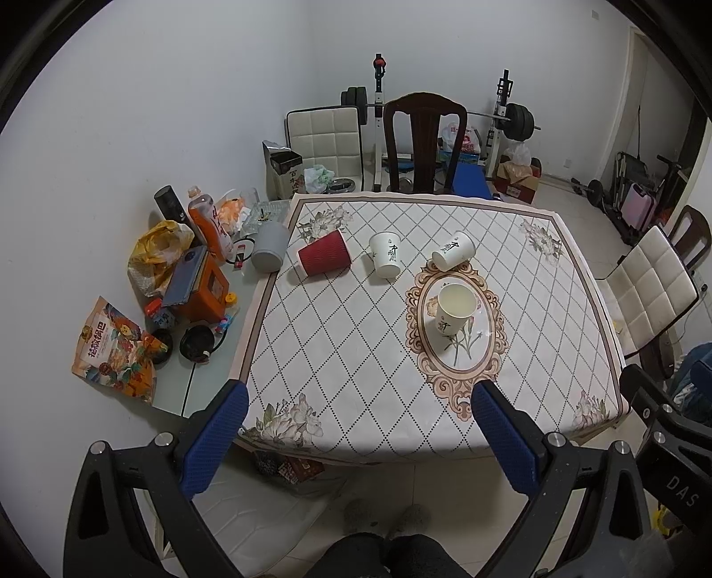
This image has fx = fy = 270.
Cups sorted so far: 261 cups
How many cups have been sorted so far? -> 261 cups
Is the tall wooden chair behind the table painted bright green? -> No, the wooden chair is dark brown.
What depth would a depth sensor at the camera report for the orange box at x=206, y=289? Answer in mm. No need to be exact. Answer in JSON. -> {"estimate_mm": 517}
Along the viewing direction, how far away is the white cup at x=386, y=254? Answer in mm. No need to be exact. Answer in JSON. -> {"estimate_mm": 583}
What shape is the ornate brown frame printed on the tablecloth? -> The printed frame is oval.
I'd like the distance from the camera to the red cup at x=324, y=259. Answer in mm. No need to be exact. Answer in JSON. -> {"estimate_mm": 591}
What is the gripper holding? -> Nothing
